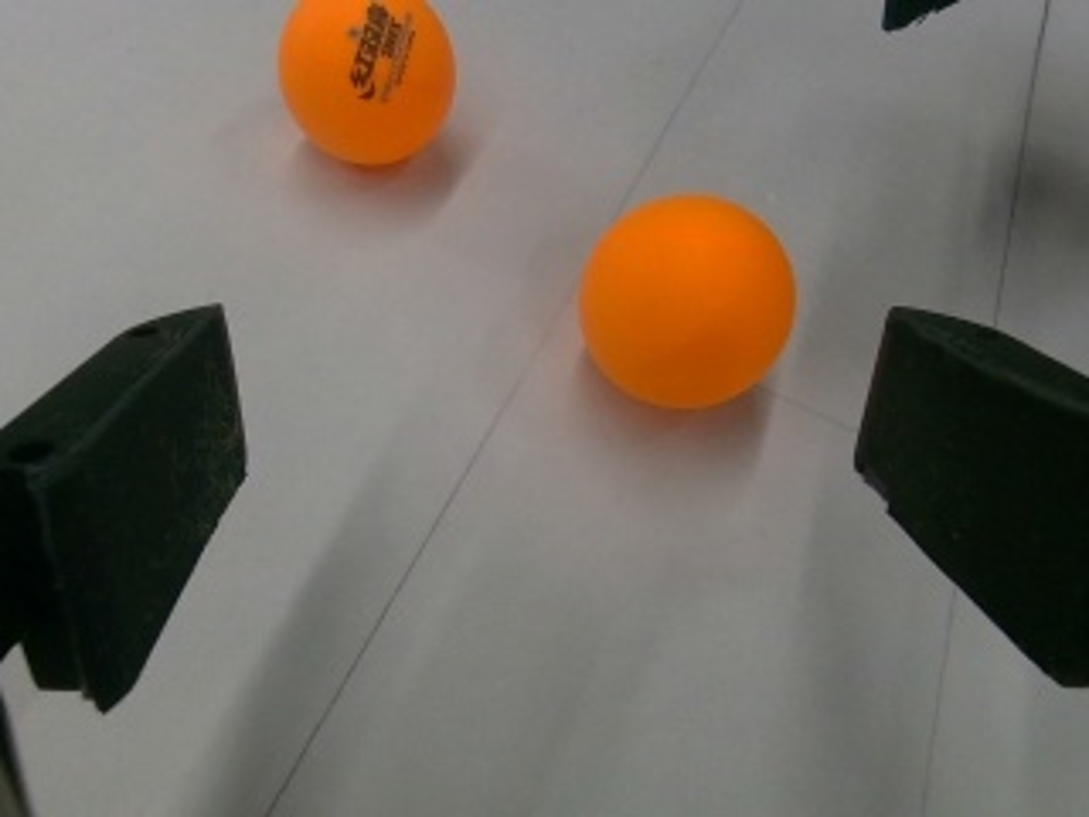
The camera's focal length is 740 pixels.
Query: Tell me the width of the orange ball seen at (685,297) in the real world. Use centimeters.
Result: 3.8 cm.
